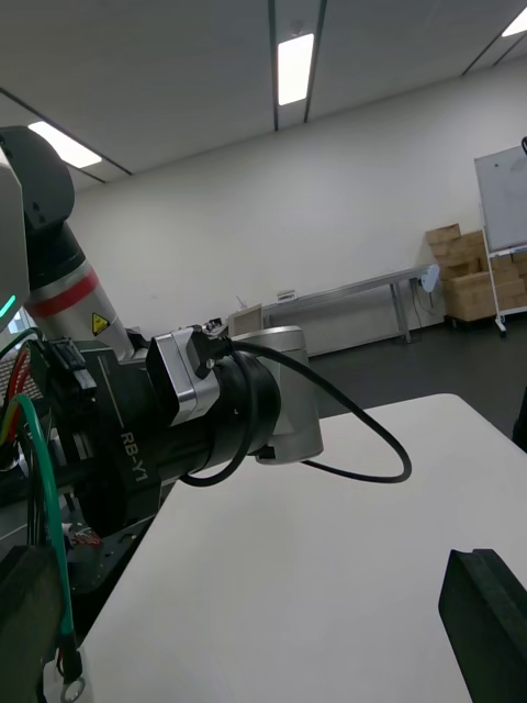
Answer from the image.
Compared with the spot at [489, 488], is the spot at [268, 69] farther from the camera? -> yep
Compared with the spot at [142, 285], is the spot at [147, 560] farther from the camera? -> nope
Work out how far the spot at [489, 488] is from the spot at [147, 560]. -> 59 cm or so.
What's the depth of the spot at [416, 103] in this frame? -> Looks like 478 cm.
